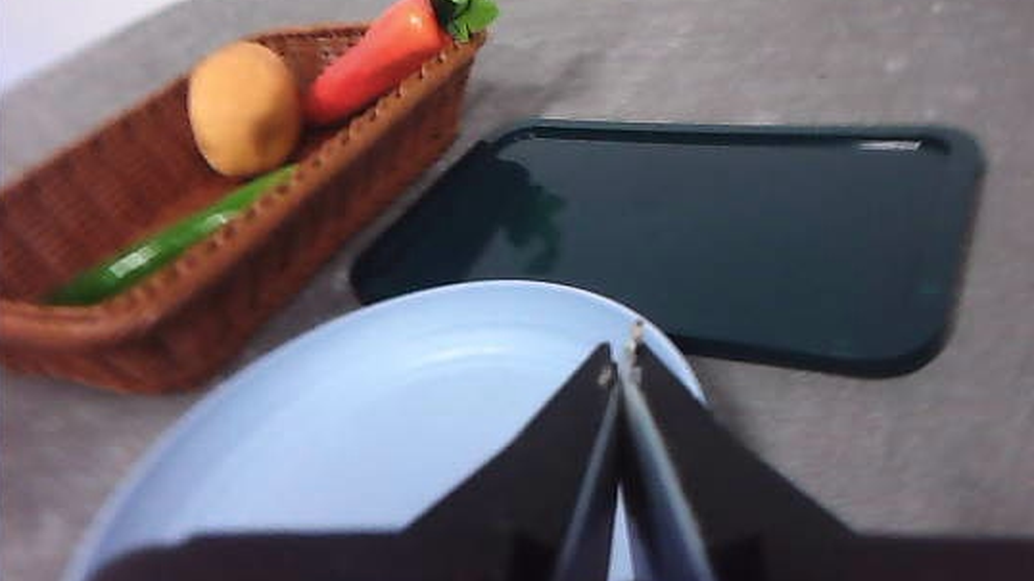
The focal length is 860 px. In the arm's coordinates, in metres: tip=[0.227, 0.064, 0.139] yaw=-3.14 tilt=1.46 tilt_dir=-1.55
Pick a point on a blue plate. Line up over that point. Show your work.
Blue plate: pixel (396, 432)
Where the gripper would land: below the image
Gap right in the image ~ -0.108 m
Gap up in the image ~ 0.147 m
Image right, in the arm's axes = (cos(yaw), sin(yaw)) = (cos(-3.14), sin(-3.14)) = (-1.000, -0.002)
Image up, in the arm's axes = (-sin(yaw), cos(yaw)) = (0.002, -1.000)
Move = gap right * image right + gap up * image up = -0.108 * (-1.000, -0.002) + 0.147 * (0.002, -1.000) = (0.108, -0.147) m
Goal = tip + move = (0.227, 0.064) + (0.108, -0.147) = (0.335, -0.083) m
Length of the move = sqrt(0.108**2 + (-0.147)**2) = 0.182 m
Already lined up (within 0.02 m)? 0.182 >= 0.02, so no
